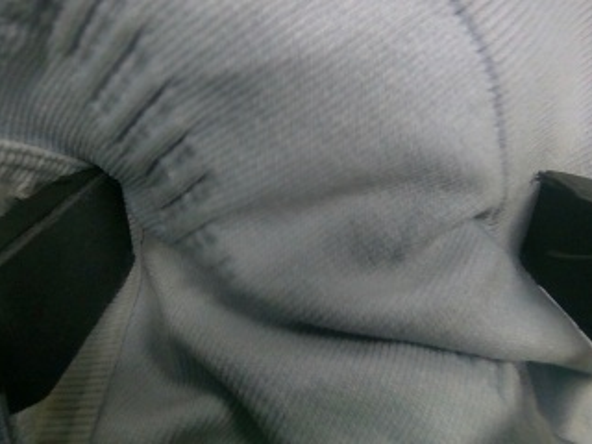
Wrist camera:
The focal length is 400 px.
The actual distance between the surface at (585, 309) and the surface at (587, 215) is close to 0.018 m.
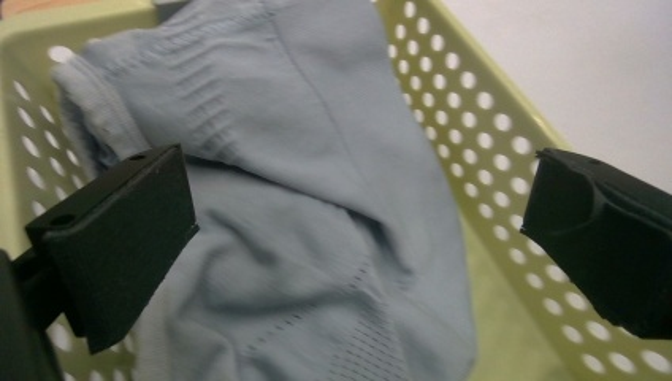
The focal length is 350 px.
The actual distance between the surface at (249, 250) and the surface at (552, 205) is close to 0.104 m.
